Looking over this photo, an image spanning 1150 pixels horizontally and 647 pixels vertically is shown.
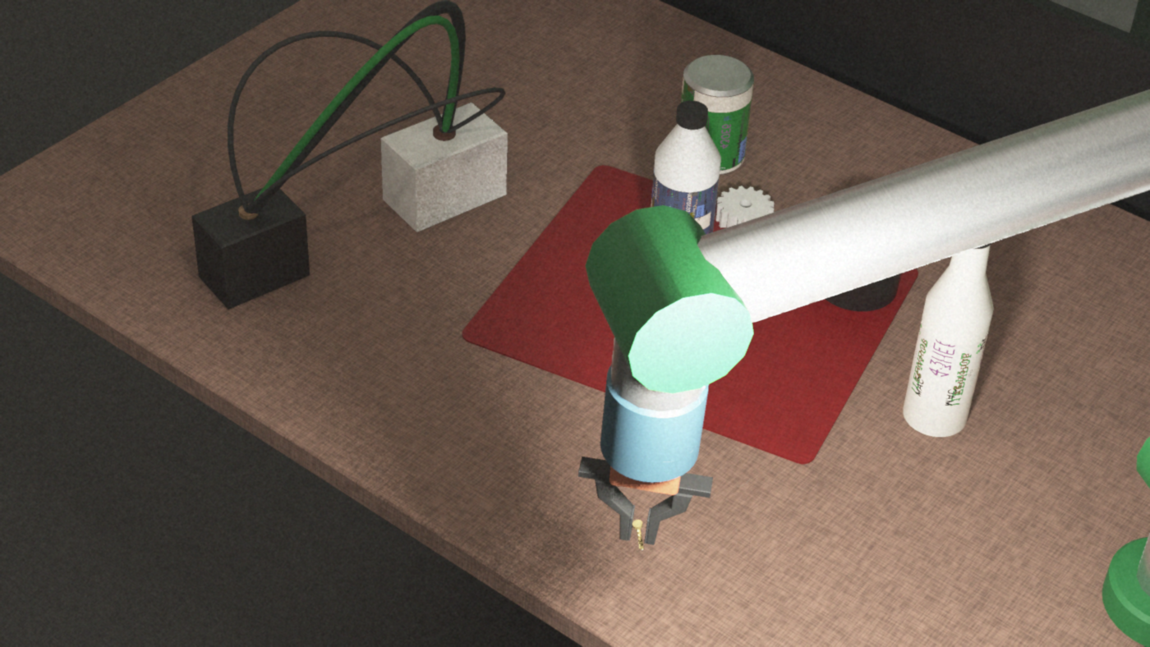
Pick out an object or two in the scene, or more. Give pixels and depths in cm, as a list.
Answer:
- gear [742,206]: 205.7 cm
- can [724,103]: 205.0 cm

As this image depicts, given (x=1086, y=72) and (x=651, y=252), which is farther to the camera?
(x=1086, y=72)

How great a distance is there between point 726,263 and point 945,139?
101.0 centimetres

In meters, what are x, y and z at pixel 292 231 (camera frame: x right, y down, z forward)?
(-0.274, -0.090, 1.917)

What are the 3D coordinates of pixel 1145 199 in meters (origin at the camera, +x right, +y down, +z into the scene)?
(0.617, -0.134, 2.139)

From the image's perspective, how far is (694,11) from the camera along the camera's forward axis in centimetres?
241.4

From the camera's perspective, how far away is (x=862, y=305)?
1.952m

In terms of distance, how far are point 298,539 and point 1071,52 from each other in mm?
1245

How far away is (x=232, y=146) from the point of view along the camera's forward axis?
1879mm

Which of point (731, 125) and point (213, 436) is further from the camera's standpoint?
point (213, 436)

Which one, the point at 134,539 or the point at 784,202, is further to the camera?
the point at 134,539

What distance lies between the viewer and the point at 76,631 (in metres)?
2.587

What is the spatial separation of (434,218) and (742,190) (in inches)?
12.68

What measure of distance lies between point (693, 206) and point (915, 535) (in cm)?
39.7

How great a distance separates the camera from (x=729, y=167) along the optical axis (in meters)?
2.110

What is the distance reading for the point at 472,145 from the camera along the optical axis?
2.003 meters

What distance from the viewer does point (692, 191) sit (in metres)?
1.911

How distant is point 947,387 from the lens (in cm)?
179.3
